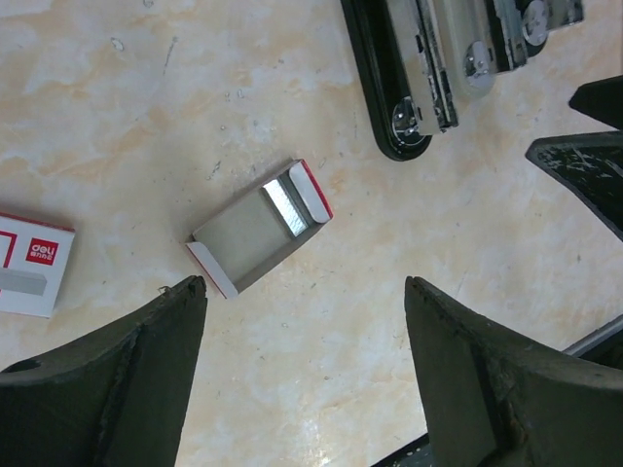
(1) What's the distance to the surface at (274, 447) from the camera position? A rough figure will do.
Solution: Close to 0.26 m.
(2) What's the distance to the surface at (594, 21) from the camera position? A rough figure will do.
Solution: Close to 0.33 m.
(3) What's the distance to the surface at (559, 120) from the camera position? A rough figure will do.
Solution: Close to 0.33 m.
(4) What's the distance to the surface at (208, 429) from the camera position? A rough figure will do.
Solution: Close to 0.24 m.
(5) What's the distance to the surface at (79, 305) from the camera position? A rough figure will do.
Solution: Close to 0.19 m.
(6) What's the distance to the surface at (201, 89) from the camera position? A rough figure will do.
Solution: Close to 0.20 m.
